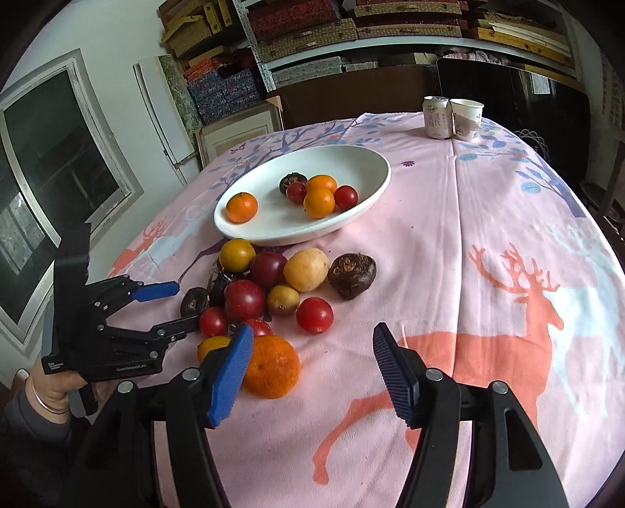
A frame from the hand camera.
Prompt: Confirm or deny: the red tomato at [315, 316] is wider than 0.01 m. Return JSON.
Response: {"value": true}

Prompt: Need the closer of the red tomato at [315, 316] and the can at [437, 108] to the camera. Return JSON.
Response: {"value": "red tomato"}

